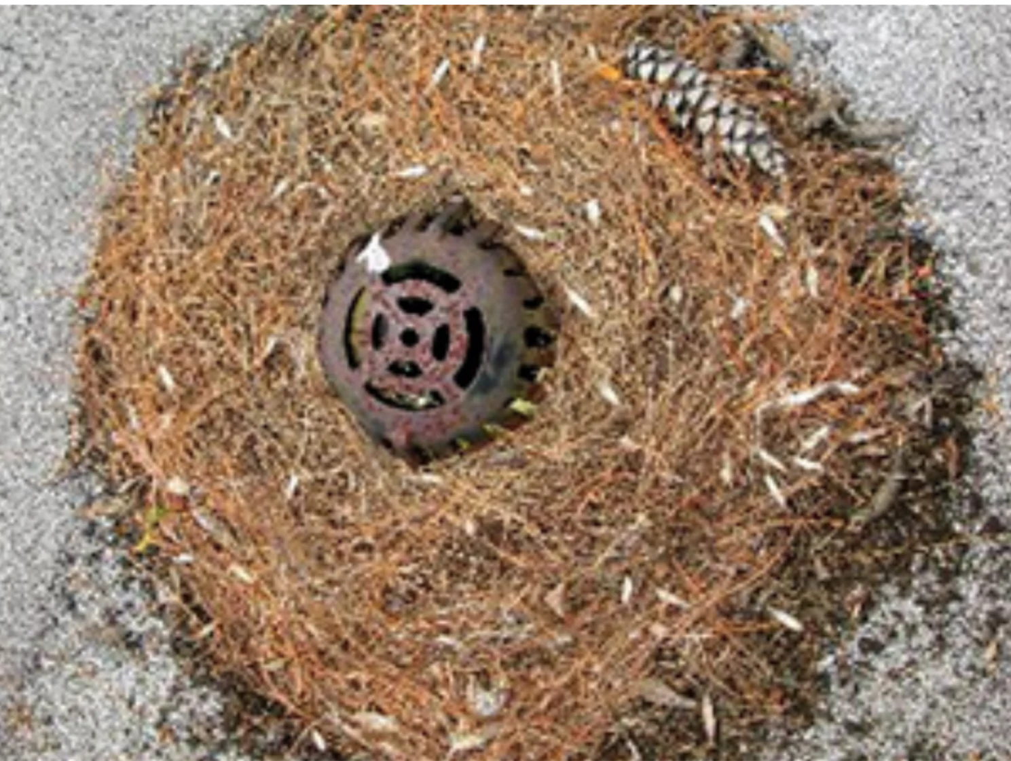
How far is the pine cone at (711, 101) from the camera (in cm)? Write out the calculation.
Opposite edges: (627, 45), (784, 173)
Actual size ≈ 22.2 cm
Size in pixels = sqrt((784 - 627)^2 + (173 - 45)^2) = 203 px
Focal length ≈ 1920 px
Distance from the camera = focal length * actual size / size in pixels = 1920 * 22.2 / 203 = 210.0 cm
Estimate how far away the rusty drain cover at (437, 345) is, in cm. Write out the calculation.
Opposite edges: (365, 234), (485, 442)
Actual size ≈ 26.1 cm
Size in pixels = sqrt((485 - 365)^2 + (442 - 234)^2) = 240 px
Distance from the camera = focal length * actual size / size in pixels = 1920 * 26.1 / 240 = 208.8 cm
